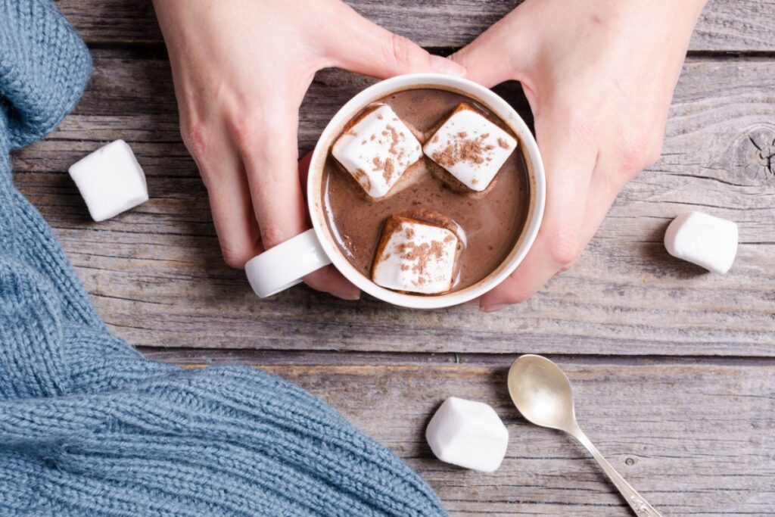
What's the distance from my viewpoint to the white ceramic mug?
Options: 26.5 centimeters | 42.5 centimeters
42.5 centimeters

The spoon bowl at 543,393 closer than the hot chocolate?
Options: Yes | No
No

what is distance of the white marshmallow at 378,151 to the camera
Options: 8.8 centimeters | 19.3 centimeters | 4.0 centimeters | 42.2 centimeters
42.2 centimeters

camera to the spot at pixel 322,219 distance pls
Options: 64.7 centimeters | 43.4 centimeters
43.4 centimeters

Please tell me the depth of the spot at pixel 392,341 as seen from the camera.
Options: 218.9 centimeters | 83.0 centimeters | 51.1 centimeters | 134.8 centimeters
51.1 centimeters

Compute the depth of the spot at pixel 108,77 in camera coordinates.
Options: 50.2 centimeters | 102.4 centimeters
50.2 centimeters

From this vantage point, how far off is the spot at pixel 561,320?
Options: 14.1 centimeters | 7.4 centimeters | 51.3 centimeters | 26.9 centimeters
51.3 centimeters

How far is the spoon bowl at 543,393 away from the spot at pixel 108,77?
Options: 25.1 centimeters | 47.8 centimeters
25.1 centimeters

